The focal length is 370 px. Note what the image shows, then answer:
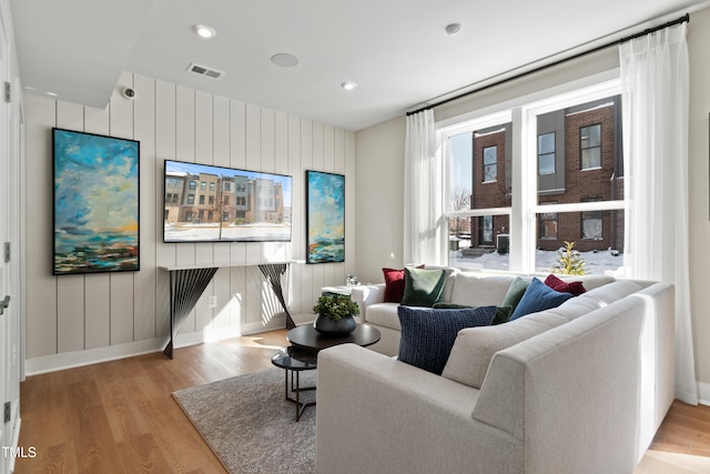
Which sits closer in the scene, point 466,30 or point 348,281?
point 466,30

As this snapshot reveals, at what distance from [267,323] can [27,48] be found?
3.26 m

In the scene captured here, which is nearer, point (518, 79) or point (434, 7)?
point (434, 7)

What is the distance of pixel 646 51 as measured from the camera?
9.02ft

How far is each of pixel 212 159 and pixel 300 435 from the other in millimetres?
3001

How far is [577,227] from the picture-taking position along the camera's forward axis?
3.29 m

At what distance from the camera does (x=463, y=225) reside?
4.17 metres

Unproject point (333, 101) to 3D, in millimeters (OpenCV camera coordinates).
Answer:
(-246, -1541, 4215)

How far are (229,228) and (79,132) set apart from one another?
1.57 meters

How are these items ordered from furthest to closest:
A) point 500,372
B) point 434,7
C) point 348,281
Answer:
point 348,281 > point 434,7 > point 500,372

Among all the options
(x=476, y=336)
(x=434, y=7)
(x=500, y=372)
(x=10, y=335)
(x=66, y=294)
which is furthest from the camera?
(x=66, y=294)

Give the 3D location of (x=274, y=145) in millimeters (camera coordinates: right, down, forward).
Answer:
(-984, -1113, 4527)

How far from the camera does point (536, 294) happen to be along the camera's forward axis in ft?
7.54

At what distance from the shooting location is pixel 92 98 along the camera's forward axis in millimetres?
3100

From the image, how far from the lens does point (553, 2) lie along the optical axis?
2467 millimetres

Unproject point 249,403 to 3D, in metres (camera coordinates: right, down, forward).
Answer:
(-0.72, 1.13, 2.51)

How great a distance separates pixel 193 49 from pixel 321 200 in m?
2.35

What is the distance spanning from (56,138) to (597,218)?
4.66 meters

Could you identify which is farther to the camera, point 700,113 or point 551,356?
point 700,113

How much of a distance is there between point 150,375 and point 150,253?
1195mm

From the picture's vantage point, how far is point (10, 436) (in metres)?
1.79

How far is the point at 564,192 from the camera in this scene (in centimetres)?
336

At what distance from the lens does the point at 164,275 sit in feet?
12.2
